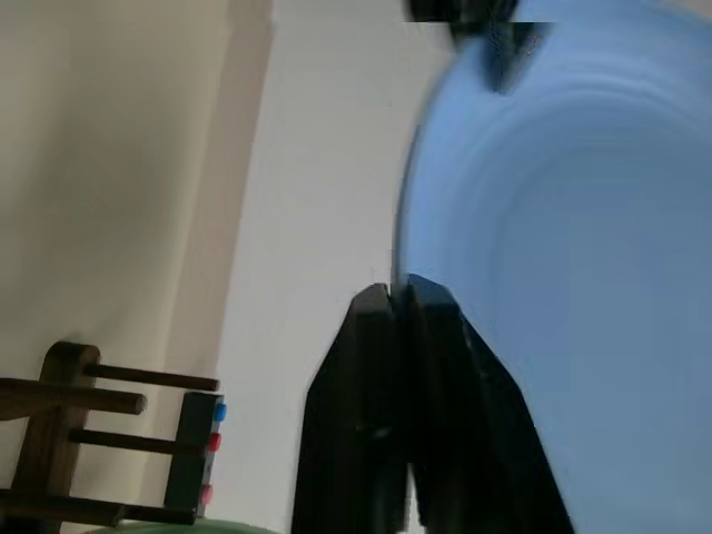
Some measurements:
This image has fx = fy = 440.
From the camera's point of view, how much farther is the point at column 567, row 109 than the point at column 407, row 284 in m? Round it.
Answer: about 0.05 metres
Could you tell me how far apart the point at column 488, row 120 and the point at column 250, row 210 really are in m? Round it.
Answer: about 0.59 metres
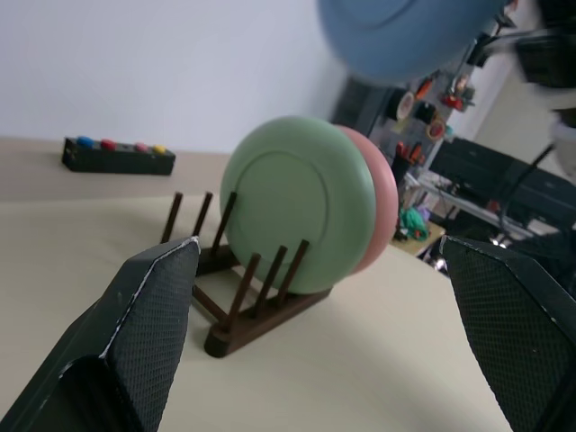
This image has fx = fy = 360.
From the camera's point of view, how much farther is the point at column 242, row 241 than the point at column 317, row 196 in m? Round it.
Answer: about 0.06 metres
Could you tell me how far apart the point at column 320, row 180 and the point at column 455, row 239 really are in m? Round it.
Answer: about 0.25 metres
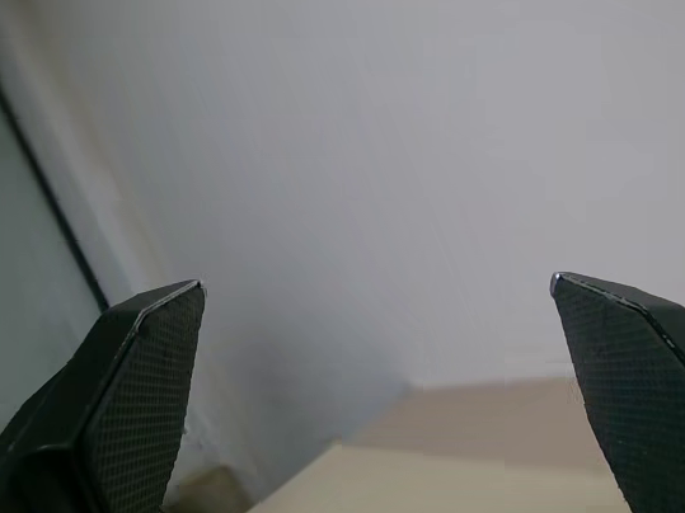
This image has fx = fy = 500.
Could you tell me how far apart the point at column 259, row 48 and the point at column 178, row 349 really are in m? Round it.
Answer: about 0.85 metres
